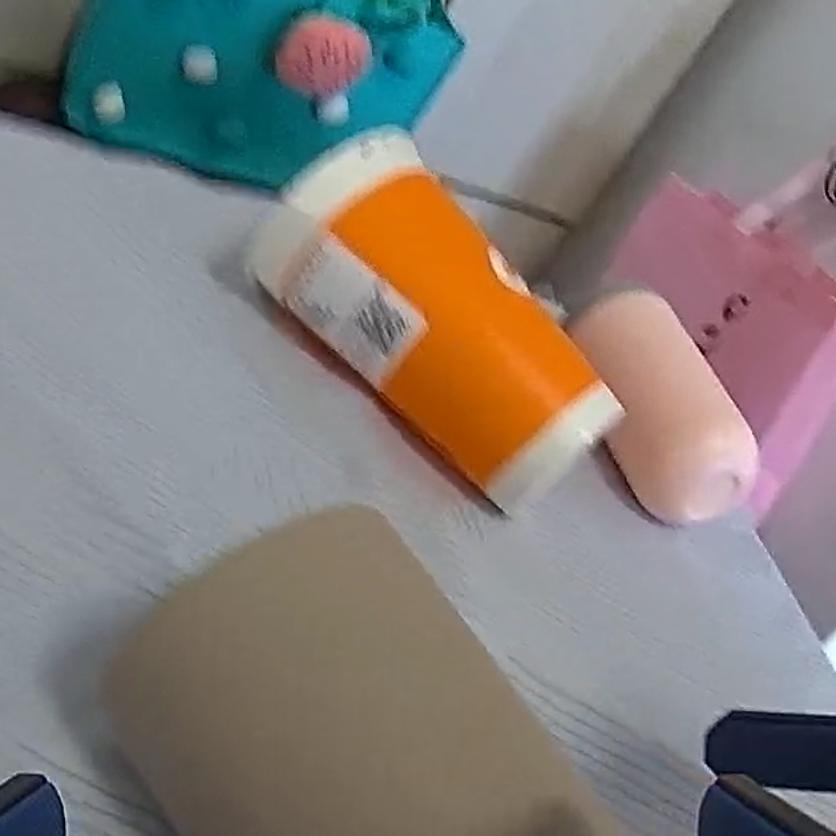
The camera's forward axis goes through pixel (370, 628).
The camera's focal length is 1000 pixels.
Question: Estimate the offset from the camera to the orange cup in cm, expressed along x right, y down, z forward.
Answer: (0.0, -10.4, 32.9)

